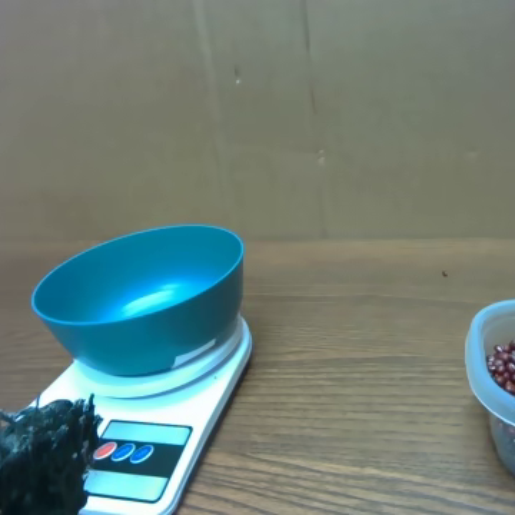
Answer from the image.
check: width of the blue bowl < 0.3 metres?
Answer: Yes.
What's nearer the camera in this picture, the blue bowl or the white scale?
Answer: white scale
